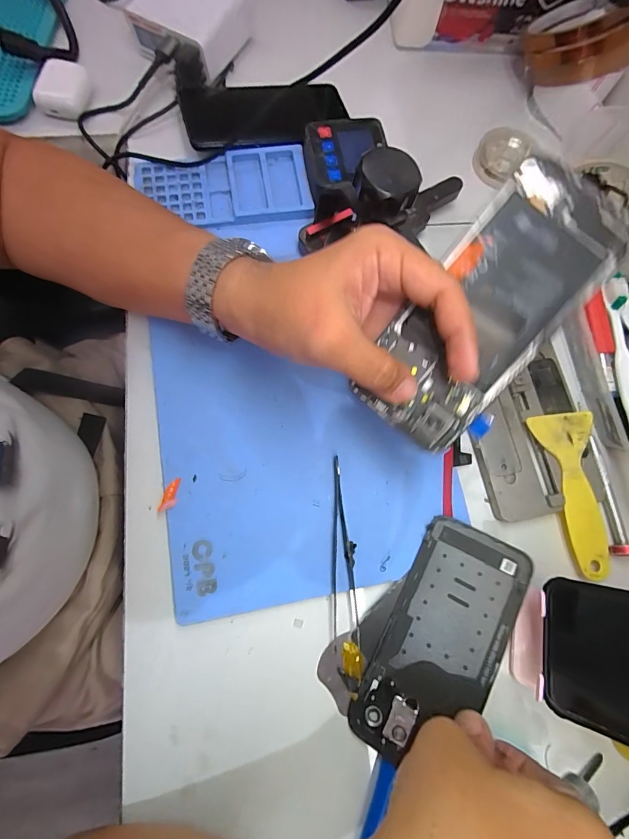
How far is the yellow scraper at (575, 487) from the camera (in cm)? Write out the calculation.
Edges: (566, 412), (588, 581)
True span across the view ≈ 13.0 cm
Span in pixels = √((588 - 566)² + (581 - 412)²) = 170 px
Focal length ≈ 380 px
Depth = focal length · true span / span in pixels = 380 · 13.0 / 170 = 29.1 cm
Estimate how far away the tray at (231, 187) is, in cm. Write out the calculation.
Edges: (128, 182), (305, 167)
True span across the view ≈ 15.8 cm
Span in pixels = √((305 - 128)² + (182 - 167)²) = 178 px
Depth = focal length · true span / span in pixels = 380 · 15.8 / 178 = 33.7 cm
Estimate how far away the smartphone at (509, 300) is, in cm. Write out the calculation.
Edges: (593, 183), (395, 426)
True span across the view ≈ 17.7 cm
Span in pixels = √((593 - 395)² + (426 - 183)²) = 313 px
Depth = focal length · true span / span in pixels = 380 · 17.7 / 313 = 21.5 cm
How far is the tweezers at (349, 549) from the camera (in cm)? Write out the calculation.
Edges: (337, 456), (348, 687)
True span across the view ≈ 16.4 cm
Span in pixels = √((348 - 337)² + (687 - 456)²) = 231 px
Depth = focal length · true span / span in pixels = 380 · 16.4 / 231 = 27.0 cm
